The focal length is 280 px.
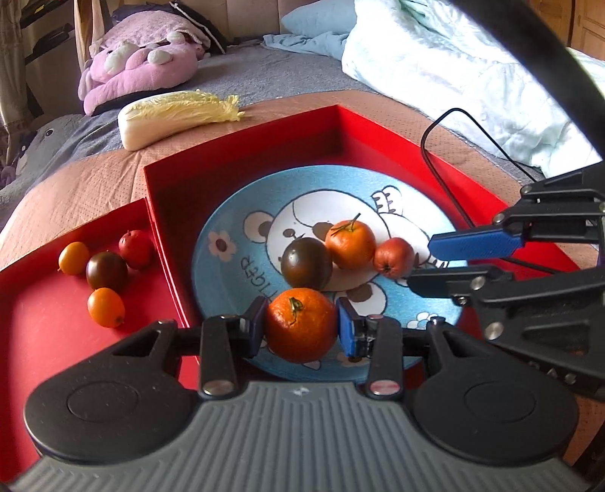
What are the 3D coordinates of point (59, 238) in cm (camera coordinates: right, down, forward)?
(-25.9, 0.0, 21.8)

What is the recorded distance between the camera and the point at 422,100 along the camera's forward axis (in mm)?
444

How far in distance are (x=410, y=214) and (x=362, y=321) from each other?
6.23 inches

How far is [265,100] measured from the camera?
1.581 ft

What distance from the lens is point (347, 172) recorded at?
0.267m

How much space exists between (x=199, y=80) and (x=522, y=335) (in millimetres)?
877

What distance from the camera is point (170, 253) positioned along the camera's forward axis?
204mm

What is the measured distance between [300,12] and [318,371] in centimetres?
139.1

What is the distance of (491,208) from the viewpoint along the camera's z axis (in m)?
0.193

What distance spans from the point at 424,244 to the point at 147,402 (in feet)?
0.732

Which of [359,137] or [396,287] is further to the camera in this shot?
[359,137]

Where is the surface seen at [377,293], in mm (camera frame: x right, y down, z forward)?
(55, 41, 202)

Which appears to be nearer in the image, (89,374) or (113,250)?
(89,374)

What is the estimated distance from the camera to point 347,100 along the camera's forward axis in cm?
47.9

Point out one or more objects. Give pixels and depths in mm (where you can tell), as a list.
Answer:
- larger red tray (242,181)
- black cable (442,177)
- napa cabbage (177,117): 391 mm
- smaller red tray (45,340)
- blue bear plate (235,287): 205 mm
- small red fruit (393,257): 192 mm

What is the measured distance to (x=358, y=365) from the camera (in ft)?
0.505

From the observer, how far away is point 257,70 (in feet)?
2.414

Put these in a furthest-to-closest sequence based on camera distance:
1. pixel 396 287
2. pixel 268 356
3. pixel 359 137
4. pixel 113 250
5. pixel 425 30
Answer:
pixel 425 30 > pixel 359 137 > pixel 113 250 > pixel 396 287 > pixel 268 356
